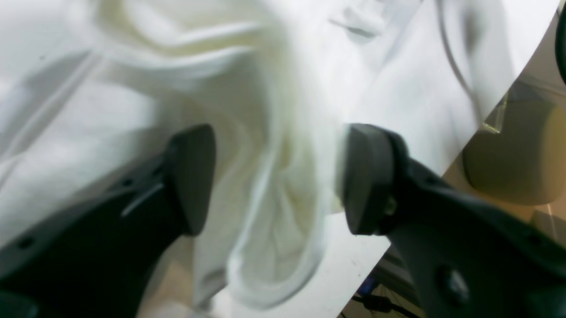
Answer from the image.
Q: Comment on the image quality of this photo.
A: The photo is blurry, especially around the raised white fabric in the middle.
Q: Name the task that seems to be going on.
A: handling white fabric
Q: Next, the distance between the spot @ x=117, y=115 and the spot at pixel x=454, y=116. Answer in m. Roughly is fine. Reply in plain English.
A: Estimated: 0.33 m.
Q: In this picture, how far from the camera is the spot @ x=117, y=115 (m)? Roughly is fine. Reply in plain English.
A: Its depth is about 0.14 m.
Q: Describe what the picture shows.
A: Two dark gripper fingers are at a bunched-up piece of white fabric over a pale surface, with a tan rounded object and dark cables off to the right.
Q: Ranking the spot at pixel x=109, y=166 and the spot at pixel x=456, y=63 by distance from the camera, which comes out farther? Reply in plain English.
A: the spot at pixel x=456, y=63
